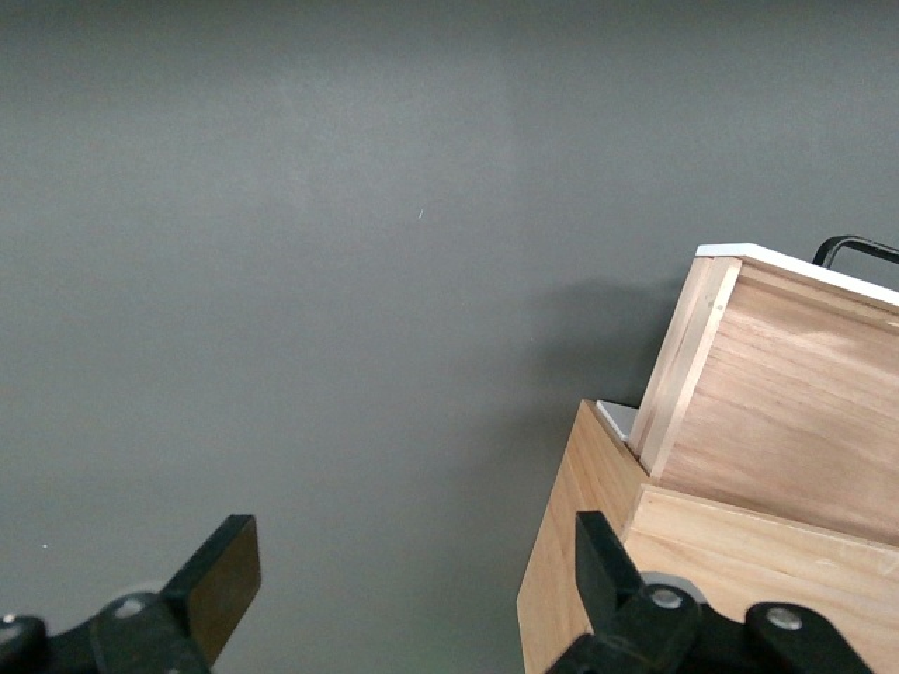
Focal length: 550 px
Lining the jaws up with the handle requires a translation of thirty-one centimetres right and eleven centimetres up.
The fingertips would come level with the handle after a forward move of twenty-five centimetres.
